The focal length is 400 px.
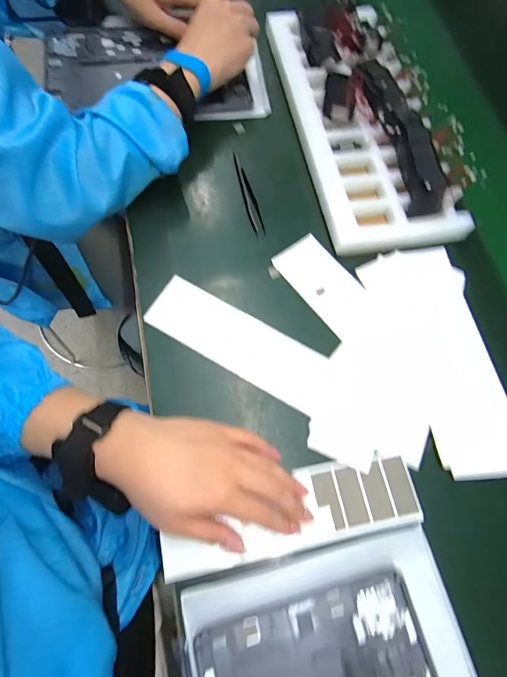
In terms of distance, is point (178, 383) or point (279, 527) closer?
point (279, 527)

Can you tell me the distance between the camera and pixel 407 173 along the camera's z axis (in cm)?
43.9

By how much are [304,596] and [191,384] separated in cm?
19.3

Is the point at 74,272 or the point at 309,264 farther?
the point at 74,272

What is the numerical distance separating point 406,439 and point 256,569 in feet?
0.562

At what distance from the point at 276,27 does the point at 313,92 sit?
113 millimetres

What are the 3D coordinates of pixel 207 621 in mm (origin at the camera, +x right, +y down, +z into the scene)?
(-35, 211, 298)

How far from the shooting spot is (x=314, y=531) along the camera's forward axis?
33.1cm

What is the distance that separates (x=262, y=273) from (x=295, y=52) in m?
0.316

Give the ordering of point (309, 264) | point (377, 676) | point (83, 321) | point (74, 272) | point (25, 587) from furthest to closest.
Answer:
1. point (83, 321)
2. point (74, 272)
3. point (309, 264)
4. point (377, 676)
5. point (25, 587)

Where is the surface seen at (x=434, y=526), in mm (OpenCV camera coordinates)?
(167, 173, 374)

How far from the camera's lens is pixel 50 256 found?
1.981 ft

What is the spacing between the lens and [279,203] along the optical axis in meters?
0.453

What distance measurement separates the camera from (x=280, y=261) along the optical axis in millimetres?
425

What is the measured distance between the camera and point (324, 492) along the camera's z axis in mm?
345

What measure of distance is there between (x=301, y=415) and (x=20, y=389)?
0.236 meters

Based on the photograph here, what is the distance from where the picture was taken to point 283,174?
468 mm

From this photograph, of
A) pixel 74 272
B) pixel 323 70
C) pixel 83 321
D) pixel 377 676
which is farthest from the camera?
pixel 83 321

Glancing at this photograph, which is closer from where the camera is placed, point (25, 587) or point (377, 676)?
point (25, 587)

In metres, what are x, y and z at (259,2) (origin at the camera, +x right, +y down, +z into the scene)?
(0.009, -0.543, 0.633)

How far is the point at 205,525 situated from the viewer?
29.9cm

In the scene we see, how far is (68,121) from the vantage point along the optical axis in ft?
1.069

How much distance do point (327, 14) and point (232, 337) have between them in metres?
0.437
